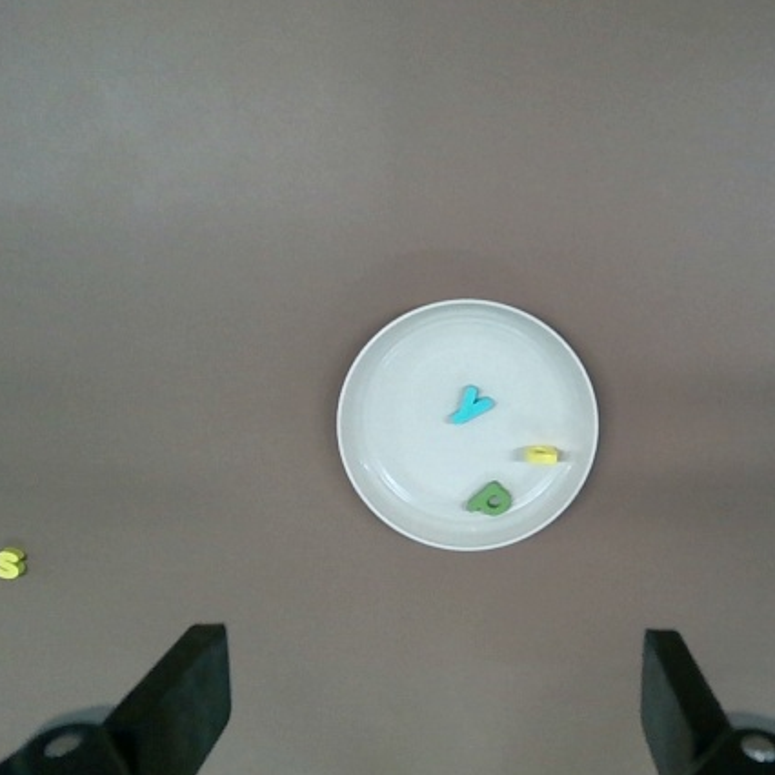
Prompt: Quick one: fingertip distance to the beige plate seen at (402, 386) (centimeters)? No need to be exact. Return JSON.
Response: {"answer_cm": 39}

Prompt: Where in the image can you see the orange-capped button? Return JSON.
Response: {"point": null}

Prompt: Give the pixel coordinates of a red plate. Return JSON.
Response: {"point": null}

